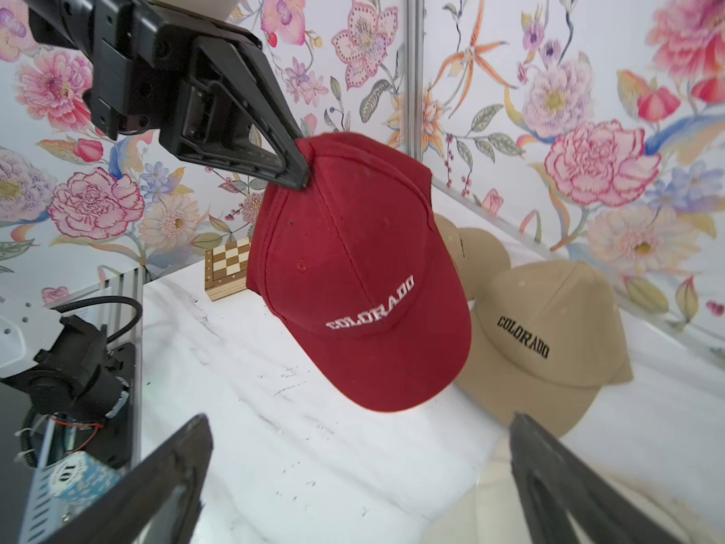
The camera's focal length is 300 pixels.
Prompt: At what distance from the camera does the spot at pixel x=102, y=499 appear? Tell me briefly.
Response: Depth: 65 millimeters.

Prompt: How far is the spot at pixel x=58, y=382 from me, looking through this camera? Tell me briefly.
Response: 359 millimeters.

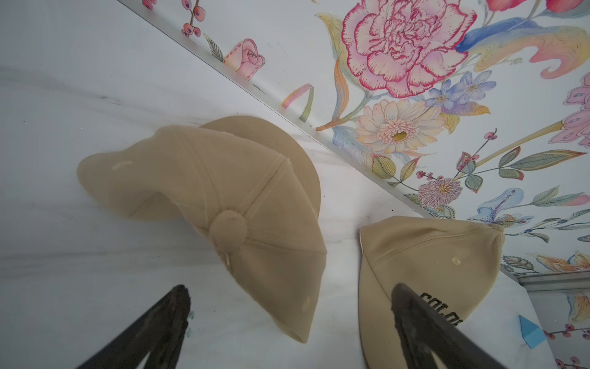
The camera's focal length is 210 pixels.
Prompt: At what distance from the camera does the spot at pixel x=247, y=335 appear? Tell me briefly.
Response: Depth: 172 millimeters.

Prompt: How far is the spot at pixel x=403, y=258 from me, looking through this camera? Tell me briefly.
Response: 243 millimeters.

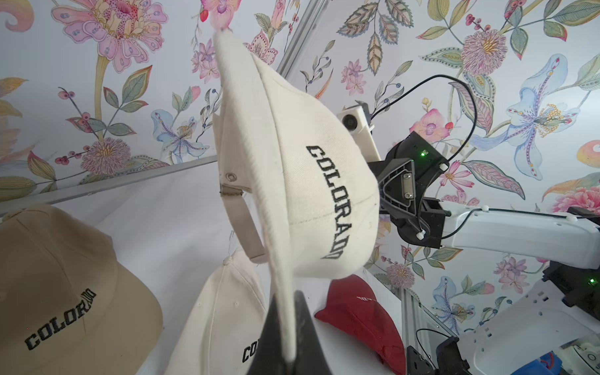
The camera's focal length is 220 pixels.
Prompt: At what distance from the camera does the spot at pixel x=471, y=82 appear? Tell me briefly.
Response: Depth: 589 millimeters.

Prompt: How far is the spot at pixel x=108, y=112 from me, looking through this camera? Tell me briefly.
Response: 394 millimeters.

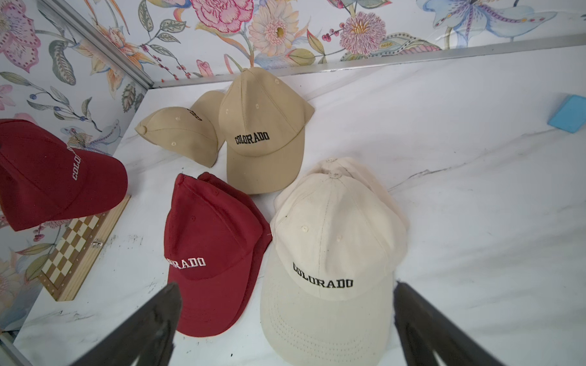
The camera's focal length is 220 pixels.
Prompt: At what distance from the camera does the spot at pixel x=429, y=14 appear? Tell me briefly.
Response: Depth: 394 millimeters.

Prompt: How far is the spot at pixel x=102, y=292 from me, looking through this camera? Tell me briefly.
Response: 464 millimeters.

